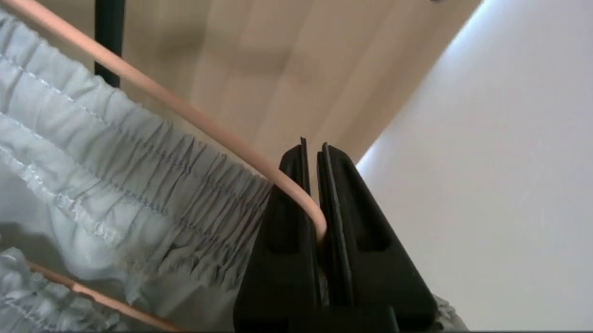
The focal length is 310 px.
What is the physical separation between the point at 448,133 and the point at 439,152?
0.177ft

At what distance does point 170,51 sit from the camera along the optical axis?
1.993ft

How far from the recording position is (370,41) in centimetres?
73.9

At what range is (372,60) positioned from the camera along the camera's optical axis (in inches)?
30.65

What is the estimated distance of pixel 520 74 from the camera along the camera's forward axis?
0.64 metres

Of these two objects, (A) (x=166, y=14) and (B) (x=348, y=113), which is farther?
(B) (x=348, y=113)

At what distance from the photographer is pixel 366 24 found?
706 mm

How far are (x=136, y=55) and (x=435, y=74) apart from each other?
693 mm

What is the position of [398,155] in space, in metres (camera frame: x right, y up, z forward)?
(0.297, 0.033, 0.913)

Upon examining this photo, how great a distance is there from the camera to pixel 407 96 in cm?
86.4

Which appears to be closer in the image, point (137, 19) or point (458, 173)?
point (137, 19)

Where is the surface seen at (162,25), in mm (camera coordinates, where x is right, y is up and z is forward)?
(-245, 259, 565)

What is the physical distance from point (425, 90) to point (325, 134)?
0.976 feet

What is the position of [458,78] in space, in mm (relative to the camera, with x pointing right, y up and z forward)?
(388, 210, 750)

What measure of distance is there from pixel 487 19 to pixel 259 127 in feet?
1.95

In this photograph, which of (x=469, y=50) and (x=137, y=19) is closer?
(x=137, y=19)

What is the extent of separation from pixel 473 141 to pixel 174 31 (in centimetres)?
69.5

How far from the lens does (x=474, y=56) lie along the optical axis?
71.5 cm

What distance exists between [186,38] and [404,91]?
22.85 inches

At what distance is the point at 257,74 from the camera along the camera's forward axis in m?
0.76

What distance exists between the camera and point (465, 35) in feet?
2.38
